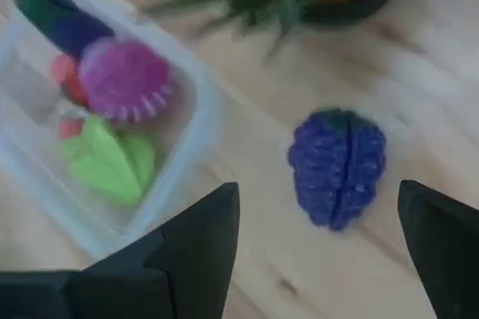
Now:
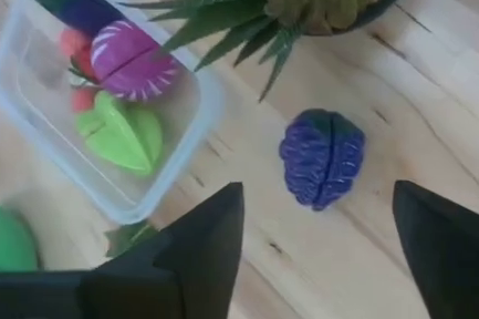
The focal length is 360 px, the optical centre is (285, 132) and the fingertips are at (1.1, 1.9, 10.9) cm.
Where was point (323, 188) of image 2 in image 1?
[342, 197]
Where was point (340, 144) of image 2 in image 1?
[359, 138]
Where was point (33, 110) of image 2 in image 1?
[20, 146]
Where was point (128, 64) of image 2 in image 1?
[120, 74]
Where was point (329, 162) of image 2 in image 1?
[347, 161]
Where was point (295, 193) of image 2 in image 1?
[309, 211]
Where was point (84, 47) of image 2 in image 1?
[75, 70]
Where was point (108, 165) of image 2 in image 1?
[92, 194]
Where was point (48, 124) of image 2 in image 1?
[33, 160]
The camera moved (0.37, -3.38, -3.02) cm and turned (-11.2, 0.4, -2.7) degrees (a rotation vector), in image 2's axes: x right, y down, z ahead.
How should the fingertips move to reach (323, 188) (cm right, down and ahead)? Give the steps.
Match in image 1: (342, 197)
Lens distortion: small
With the camera's turn undone = (342, 197) rotated by (11.2, -0.4, 2.7) degrees = (337, 128)
Disparity in y = 128 - 188 = -60 px
Pixels from centre = 128 - 132 = -4 px
Depth = (focal length × move down - pixels from centre × move ahead) / disparity = (360 × (-3.38) - (-4) × (-3.02)) / (-60) = (-1216.8 - 12.08) / (-60) = -1228.88 / (-60) = 20.5 cm
Right of the camera = (x - centre x) × depth / focal length = (323 - 285) × 20.5 / 360 = 2.2 cm
Down from the camera = (y - centre y) × depth / focal length = (188 - 132) × 20.5 / 360 = 3.2 cm
From the fingertips = (right, down, depth) - fingertips = (2.2, 3.2, 20.5) - (1.1, 1.9, 10.9) = (1.1, 1.3, 9.6) cm
Would the fingertips close on that exact spot? no
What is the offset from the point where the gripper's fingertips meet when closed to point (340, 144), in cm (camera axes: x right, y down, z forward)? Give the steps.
Match in image 1: (359, 138)
Lens distortion: small
With the camera's turn undone = (359, 138) rotated by (11.2, -0.4, 2.7) degrees = (359, 71)
Disparity in y = 71 - 144 = -73 px
Pixels from centre = 71 - 132 = -61 px
Depth = (focal length × move down - pixels from centre × move ahead) / disparity = (360 × (-3.38) - (-61) × (-3.02)) / (-73) = (-1216.8 - 184.22) / (-73) = -1401.02 / (-73) = 19.2 cm
Right of the camera = (x - centre x) × depth / focal length = (340 - 285) × 19.2 / 360 = 2.9 cm
Down from the camera = (y - centre y) × depth / focal length = (144 - 132) × 19.2 / 360 = 0.6 cm
From the fingertips = (right, down, depth) - fingertips = (2.9, 0.6, 19.2) - (1.1, 1.9, 10.9) = (1.8, -1.3, 8.3) cm
Would the fingertips close on that exact spot? no
